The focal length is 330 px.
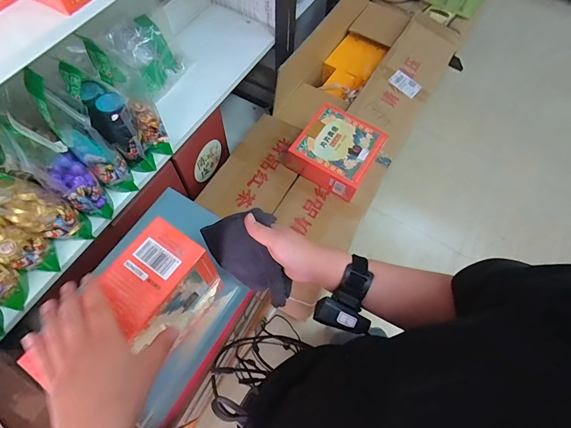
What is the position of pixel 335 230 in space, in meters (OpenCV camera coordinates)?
(0.131, 0.044, 0.876)

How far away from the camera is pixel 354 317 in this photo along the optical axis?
0.426 m

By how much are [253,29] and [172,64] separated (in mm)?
281

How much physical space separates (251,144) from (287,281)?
642mm

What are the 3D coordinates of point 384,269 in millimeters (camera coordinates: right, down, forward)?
(128, 72, 431)

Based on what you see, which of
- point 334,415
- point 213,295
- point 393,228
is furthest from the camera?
point 393,228

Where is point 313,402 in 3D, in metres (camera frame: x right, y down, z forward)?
(0.041, 0.275, 0.487)

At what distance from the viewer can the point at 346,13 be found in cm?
123.9

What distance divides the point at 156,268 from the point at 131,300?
43 mm

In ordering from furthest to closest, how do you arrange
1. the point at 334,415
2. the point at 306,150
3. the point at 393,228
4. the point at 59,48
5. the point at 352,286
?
the point at 393,228 > the point at 306,150 > the point at 59,48 > the point at 334,415 > the point at 352,286

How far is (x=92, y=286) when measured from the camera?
1.161 ft

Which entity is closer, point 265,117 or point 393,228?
point 265,117

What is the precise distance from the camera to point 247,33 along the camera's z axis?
37.57 inches

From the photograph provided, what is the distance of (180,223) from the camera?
65.3 centimetres

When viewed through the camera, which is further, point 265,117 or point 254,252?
point 265,117

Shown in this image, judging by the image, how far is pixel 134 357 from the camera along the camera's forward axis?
0.322 meters

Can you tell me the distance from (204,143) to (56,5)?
51.7 centimetres

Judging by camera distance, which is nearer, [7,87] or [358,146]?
[7,87]

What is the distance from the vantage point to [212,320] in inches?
22.43

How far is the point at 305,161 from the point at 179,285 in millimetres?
563

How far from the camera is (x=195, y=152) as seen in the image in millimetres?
909

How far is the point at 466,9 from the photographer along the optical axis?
135.1cm

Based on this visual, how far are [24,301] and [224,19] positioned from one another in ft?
2.799
